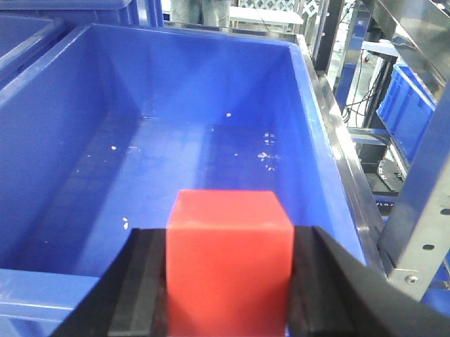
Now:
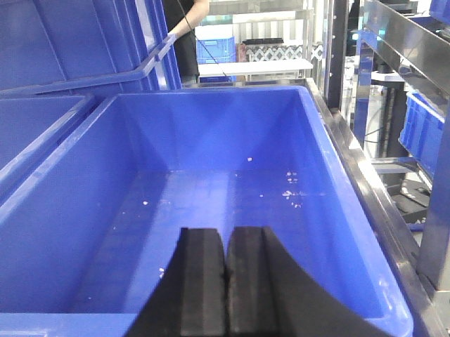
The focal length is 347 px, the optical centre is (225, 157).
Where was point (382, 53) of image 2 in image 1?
[378, 19]
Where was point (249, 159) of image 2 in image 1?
[229, 114]
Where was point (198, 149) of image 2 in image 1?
[175, 97]
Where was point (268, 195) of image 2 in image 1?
[243, 155]
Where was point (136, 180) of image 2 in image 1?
[105, 122]
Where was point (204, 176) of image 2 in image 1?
[178, 126]
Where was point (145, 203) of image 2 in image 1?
[113, 148]
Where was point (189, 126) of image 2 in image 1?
[168, 71]
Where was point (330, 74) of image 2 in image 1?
[323, 34]
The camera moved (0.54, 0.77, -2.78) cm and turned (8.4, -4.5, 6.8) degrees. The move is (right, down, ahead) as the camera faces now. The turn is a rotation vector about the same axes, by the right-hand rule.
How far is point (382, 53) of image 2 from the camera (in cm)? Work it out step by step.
In image 1: (378, 19)
Lens distortion: small
Without the rotation = (378, 19) rotated by (-8.4, 4.5, -6.8) degrees = (389, 53)
Shift in x = 389 - 382 = 7 px, too small to triangulate
Depth ≈ 81.0 cm
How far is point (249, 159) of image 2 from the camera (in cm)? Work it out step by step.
In image 1: (229, 114)
Lens distortion: small
Without the rotation = (229, 114) rotated by (-8.4, 4.5, -6.8) degrees = (254, 163)
Shift in x = 254 - 249 = 5 px, too small to triangulate
Depth ≈ 68.1 cm
